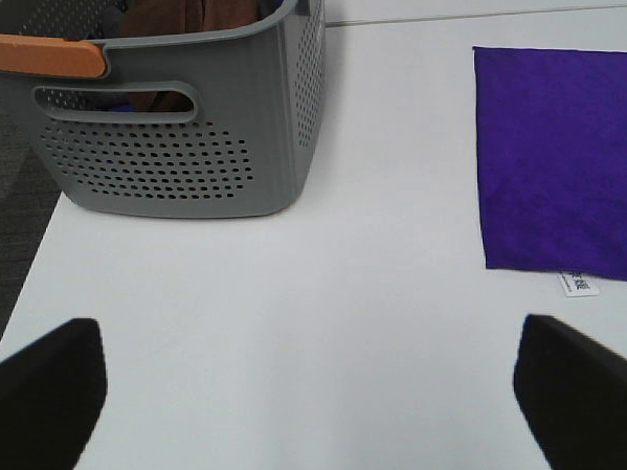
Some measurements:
For the log: distance between point (401, 92) and point (422, 408)? Answer in inches.
Answer:
14.1 inches
At what distance from the camera does point (258, 427) appear? Answer in inches.
Answer:
14.3 inches
Tell me by how much point (246, 87) is farther from the camera than point (549, 449). Answer in inches.
Answer:
9.7 inches
Determine whether point (611, 102) or point (18, 469) is closer to the camera.
Answer:
point (18, 469)
is the camera less than 8 inches away from point (422, 408)
(yes/no)
Answer:
no
